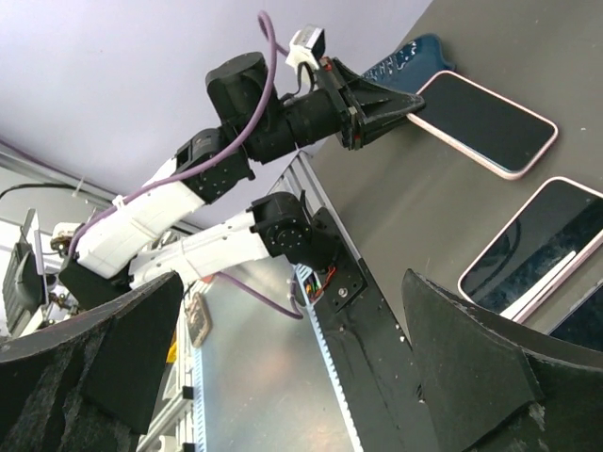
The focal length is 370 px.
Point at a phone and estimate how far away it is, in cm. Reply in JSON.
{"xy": [495, 131], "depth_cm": 41.0}
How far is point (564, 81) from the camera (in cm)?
39.8
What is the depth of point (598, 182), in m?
0.338
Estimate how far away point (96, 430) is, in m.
0.085
